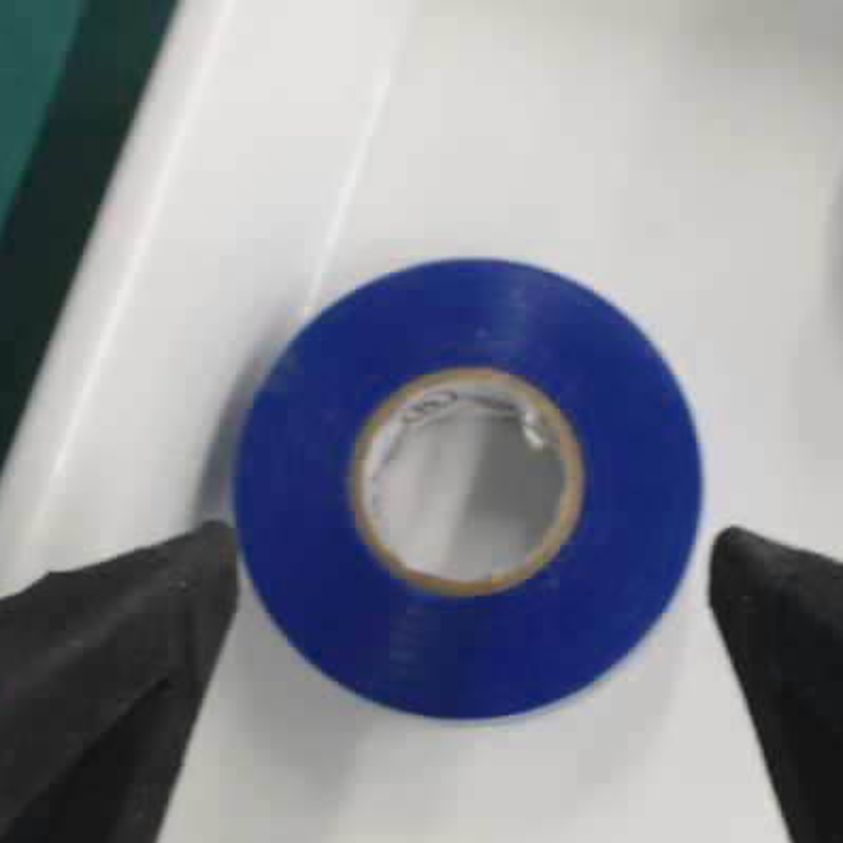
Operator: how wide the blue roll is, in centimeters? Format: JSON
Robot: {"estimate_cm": 7.4}
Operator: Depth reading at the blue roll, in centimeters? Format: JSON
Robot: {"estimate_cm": 21.0}
